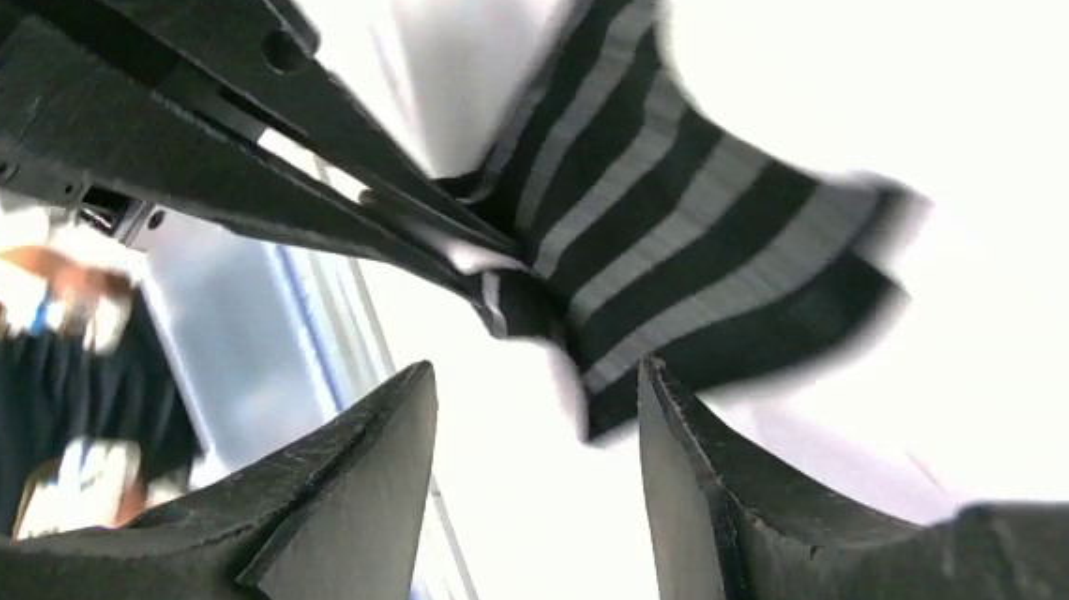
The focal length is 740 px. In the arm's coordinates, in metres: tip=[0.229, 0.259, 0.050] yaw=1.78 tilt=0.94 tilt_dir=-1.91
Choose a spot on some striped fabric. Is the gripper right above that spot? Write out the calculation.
Striped fabric: pixel (677, 244)
Going straight down, the gripper lands at: (655, 324)
Error right in the image ≈ 0.003 m
Error up in the image ≈ 0.020 m
Image right, in the arm's axes = (cos(yaw), sin(yaw)) = (cos(1.78), sin(1.78)) = (-0.208, 0.978)
Image up, in the arm's axes = (-sin(yaw), cos(yaw)) = (-0.978, -0.208)
Move = error right · image right + error up · image up = 0.003 · (-0.208, 0.978) + 0.020 · (-0.978, -0.208) = (-0.020, -0.001) m
New position = tip + move = (0.229, 0.259) + (-0.020, -0.001) = (0.209, 0.258) m
Distance to move = √((-0.020)² + (-0.001)²) = 0.02002 m
Lined up (within 0.02 m)? 0.02002 ≥ 0.02, so no
